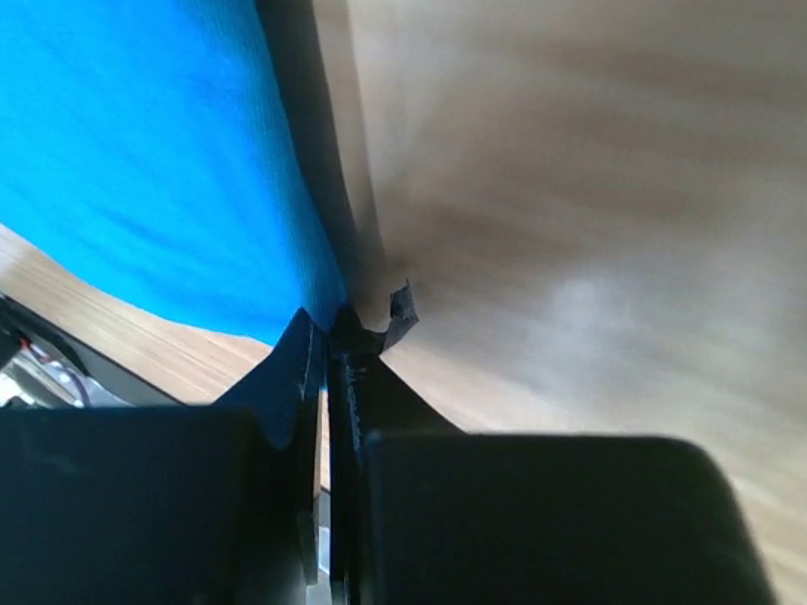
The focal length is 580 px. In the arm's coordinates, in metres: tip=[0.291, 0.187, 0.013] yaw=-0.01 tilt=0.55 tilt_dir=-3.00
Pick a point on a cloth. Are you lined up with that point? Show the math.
Cloth: pixel (64, 42)
Spot straight below the gripper: (331, 314)
Offset right in the image ≈ -0.062 m
Offset up in the image ≈ 0.060 m
Image right, in the arm's axes = (cos(yaw), sin(yaw)) = (cos(-0.01), sin(-0.01)) = (1.000, -0.010)
Image up, in the arm's axes = (-sin(yaw), cos(yaw)) = (0.010, 1.000)
Move = offset right × image right + offset up × image up = -0.062 × (1.000, -0.010) + 0.060 × (0.010, 1.000) = (-0.061, 0.061) m
New position = tip + move = (0.291, 0.187) + (-0.061, 0.061) = (0.230, 0.248) m
Distance to move = √((-0.061)² + 0.061²) = 0.086 m
Lined up (within 0.02 m)? 0.086 ≥ 0.02, so no
